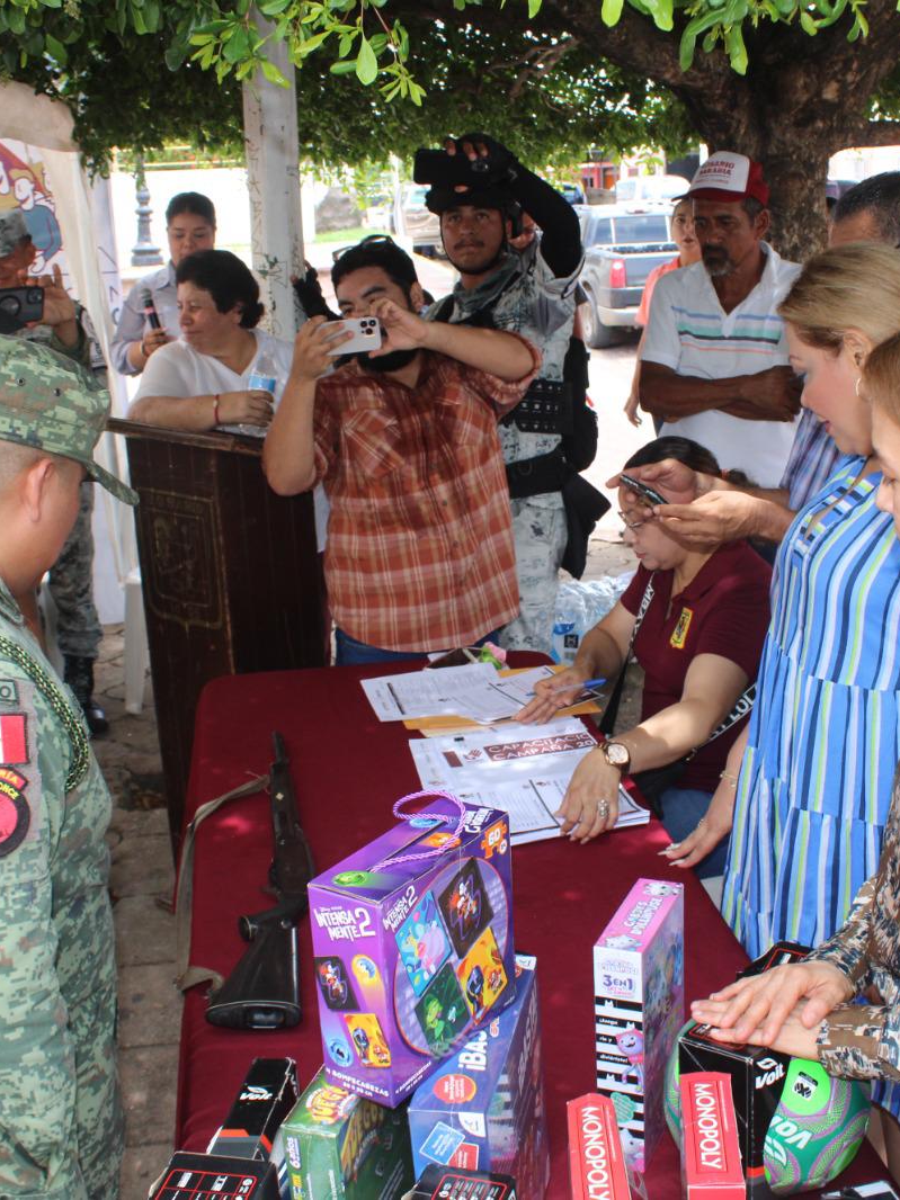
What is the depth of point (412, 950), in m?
1.25
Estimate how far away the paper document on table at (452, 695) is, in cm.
292.0
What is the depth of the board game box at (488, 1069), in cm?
124.5
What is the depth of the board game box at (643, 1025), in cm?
136.0
